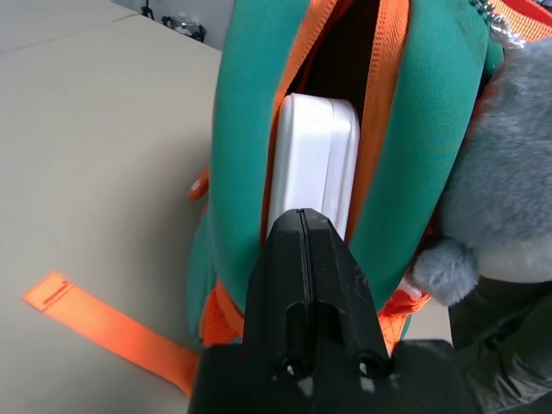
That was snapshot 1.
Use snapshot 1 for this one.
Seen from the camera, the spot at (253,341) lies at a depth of 0.070 m.
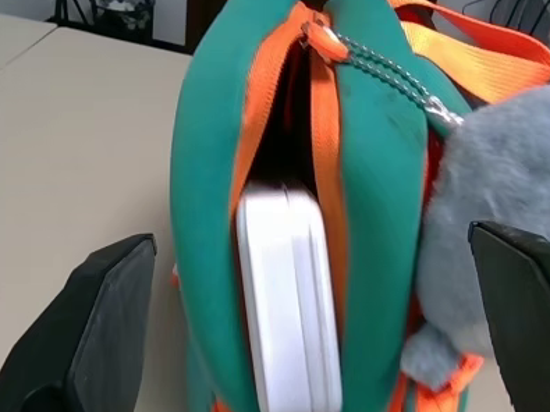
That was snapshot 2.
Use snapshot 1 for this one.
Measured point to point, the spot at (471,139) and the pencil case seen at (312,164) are 0.051 m apart.
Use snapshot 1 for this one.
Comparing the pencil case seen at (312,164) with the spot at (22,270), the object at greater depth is the spot at (22,270).
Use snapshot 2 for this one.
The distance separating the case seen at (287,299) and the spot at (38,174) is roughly 0.385 m.
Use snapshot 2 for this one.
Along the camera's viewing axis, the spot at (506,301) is 0.106 m out.
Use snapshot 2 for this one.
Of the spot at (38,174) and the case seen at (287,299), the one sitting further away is the spot at (38,174).
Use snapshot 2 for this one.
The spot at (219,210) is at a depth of 0.183 m.
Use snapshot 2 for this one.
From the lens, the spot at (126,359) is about 0.105 m away.
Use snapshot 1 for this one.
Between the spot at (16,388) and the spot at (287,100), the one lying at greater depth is the spot at (16,388).
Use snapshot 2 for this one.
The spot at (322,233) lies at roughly 0.178 m from the camera.
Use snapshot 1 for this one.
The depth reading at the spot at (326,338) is 0.067 m.
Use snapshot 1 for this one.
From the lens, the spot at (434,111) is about 0.103 m away.
